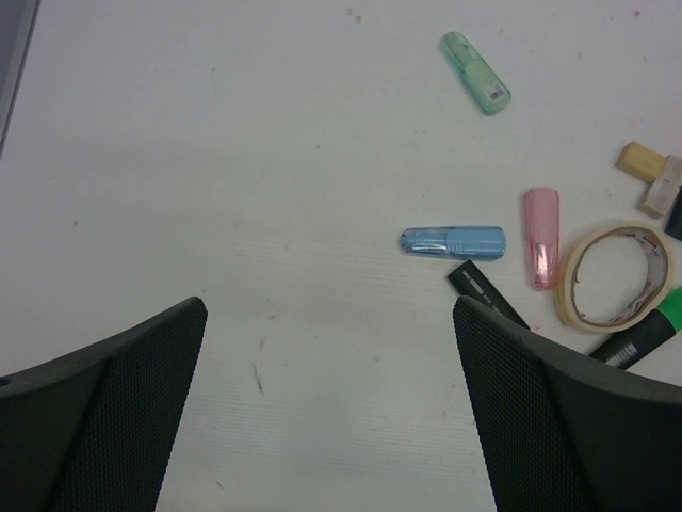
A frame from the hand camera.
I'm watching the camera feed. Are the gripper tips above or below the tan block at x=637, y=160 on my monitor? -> below
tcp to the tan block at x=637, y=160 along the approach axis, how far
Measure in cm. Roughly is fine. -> 21 centimeters
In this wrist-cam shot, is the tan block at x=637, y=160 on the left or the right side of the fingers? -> right
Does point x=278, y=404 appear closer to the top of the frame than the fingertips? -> no
